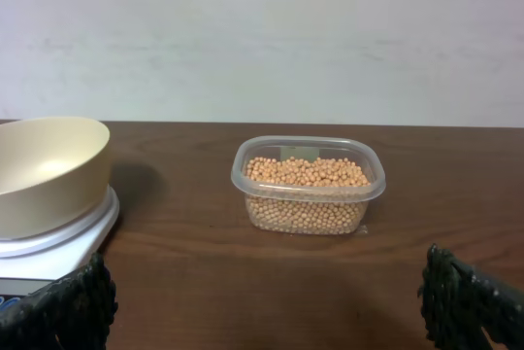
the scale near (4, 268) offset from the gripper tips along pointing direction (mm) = 148
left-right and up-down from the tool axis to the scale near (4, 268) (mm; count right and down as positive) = (-234, 125)
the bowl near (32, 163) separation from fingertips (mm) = 392
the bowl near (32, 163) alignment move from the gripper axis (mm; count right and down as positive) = (-275, 73)
